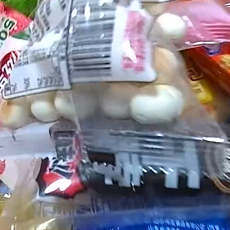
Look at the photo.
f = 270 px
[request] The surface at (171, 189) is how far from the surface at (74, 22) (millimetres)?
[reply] 64 millimeters
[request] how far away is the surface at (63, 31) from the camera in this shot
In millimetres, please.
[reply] 78 millimeters
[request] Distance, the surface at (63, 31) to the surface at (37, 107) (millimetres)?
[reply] 25 millimeters
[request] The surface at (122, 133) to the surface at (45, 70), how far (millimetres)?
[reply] 31 millimeters
